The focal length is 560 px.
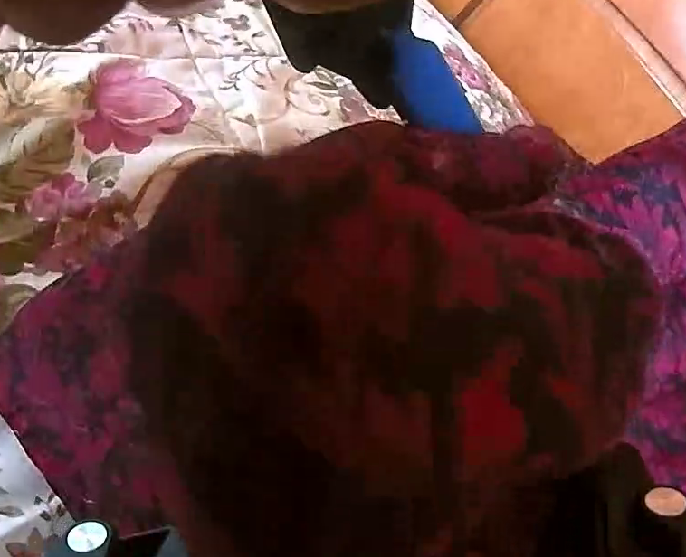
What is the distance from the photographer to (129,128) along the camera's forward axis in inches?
9.04

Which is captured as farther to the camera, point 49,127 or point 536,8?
point 536,8

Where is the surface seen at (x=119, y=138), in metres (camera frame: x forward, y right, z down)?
(0.223, -0.099, -0.058)

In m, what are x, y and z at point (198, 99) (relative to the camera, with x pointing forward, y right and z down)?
(0.269, -0.077, -0.090)

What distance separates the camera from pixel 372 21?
132 millimetres

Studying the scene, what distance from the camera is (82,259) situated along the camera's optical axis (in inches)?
7.18

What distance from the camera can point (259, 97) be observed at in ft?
0.984

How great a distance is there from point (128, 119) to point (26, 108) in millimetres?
50

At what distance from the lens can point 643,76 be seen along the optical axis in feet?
1.588

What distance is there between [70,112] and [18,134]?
0.095ft

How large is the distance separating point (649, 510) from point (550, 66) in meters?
0.583

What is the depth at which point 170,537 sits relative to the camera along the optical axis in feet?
0.264

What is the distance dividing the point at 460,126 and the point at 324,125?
0.186 metres

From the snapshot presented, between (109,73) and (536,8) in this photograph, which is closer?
(109,73)

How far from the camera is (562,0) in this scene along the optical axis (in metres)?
0.522

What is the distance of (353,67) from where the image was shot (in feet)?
0.479

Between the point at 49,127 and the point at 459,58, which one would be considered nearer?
the point at 49,127
